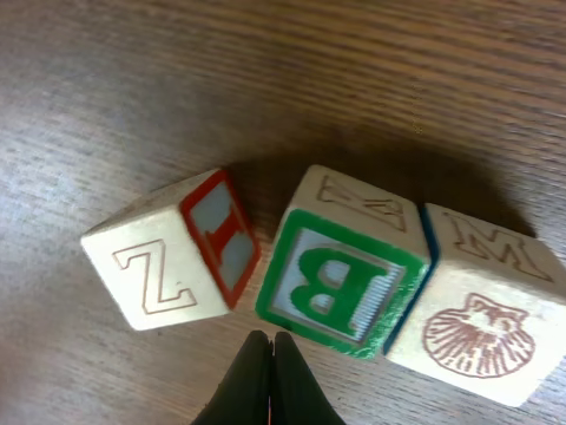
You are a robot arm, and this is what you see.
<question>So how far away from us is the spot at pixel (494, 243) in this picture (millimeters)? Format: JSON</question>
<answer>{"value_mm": 87}</answer>
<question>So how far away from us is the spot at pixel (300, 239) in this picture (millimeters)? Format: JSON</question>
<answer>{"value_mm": 80}</answer>
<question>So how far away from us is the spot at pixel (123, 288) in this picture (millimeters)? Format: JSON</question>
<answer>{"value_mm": 93}</answer>
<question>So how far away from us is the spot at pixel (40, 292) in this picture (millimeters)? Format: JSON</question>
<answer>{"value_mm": 146}</answer>
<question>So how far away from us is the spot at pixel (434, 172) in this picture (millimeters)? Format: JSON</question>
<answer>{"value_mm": 98}</answer>
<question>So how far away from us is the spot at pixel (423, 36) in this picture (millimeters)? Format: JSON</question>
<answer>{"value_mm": 87}</answer>
